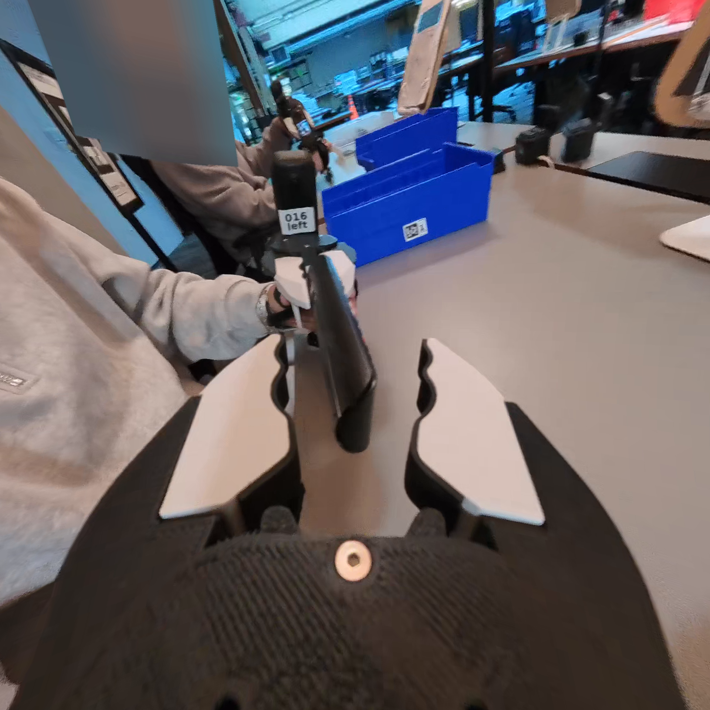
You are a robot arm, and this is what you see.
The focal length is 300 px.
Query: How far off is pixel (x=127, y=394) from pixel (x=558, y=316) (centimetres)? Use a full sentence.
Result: The distance of pixel (x=558, y=316) from pixel (x=127, y=394) is about 49.8 centimetres.
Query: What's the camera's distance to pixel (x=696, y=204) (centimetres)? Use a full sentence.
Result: Pixel (x=696, y=204) lies at roughly 39.4 centimetres from the camera.
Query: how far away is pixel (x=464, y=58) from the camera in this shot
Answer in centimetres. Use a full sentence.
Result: Pixel (x=464, y=58) is at a depth of 371.1 centimetres.
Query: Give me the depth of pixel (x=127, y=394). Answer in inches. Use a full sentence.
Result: Pixel (x=127, y=394) is at a depth of 13.7 inches.
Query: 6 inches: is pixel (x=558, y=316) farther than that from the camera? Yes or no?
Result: yes
